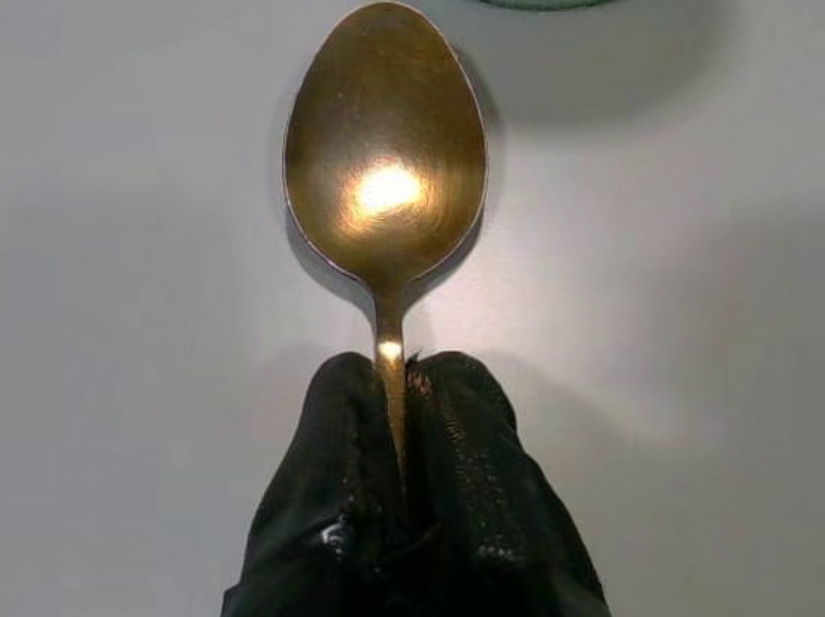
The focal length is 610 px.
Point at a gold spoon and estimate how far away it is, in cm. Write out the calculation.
Pixel: (384, 145)
Endpoints: (288, 207), (451, 256)
Apparent span = √((451 − 288)² + (256 − 207)²) = 170 px
True span ≈ 3.3 cm
Depth = focal length × true span / apparent span = 610 × 3.3 / 170 = 11.8 cm
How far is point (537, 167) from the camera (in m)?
0.126
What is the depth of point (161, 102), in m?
0.148
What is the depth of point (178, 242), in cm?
13.4
